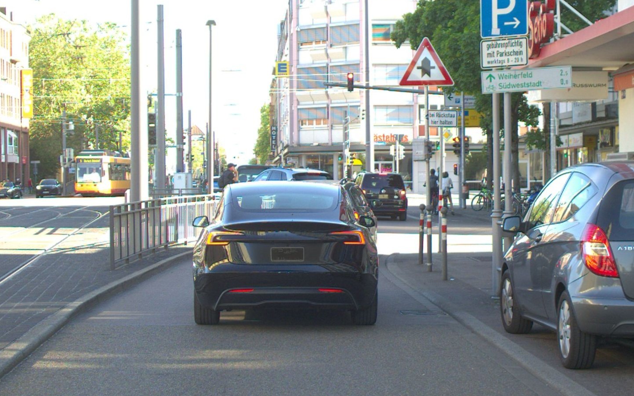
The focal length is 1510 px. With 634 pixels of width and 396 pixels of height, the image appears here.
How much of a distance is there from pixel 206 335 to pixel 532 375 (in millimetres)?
3849

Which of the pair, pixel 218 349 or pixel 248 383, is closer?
pixel 248 383

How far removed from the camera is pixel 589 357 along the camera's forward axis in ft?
37.0

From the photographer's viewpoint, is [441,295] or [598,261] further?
[441,295]

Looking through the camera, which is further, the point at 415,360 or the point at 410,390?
the point at 415,360

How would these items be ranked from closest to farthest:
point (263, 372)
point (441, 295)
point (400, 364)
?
point (263, 372) < point (400, 364) < point (441, 295)

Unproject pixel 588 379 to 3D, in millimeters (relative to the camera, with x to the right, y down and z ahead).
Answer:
(1987, 1317, 11087)

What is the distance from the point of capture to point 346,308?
14.2 m

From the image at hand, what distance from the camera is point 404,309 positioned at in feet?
56.5

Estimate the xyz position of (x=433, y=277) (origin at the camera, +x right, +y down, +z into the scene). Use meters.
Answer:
(1.70, 1.15, 22.14)

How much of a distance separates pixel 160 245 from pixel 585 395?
1588 centimetres

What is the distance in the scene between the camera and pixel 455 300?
1791 centimetres

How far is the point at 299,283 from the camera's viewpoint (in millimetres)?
14112

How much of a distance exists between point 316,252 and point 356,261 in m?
0.39

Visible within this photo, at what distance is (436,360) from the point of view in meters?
12.6

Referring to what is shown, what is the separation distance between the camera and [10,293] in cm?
1833

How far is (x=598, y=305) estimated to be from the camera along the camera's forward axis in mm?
11125

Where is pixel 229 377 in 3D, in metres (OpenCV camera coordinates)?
(-0.66, 1.34, 11.36)

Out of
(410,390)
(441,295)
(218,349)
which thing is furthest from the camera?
(441,295)

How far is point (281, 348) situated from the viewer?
13.4 metres

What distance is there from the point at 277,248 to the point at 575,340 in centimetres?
345

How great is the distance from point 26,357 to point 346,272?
11.1 feet

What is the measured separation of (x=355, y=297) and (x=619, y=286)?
11.7 feet
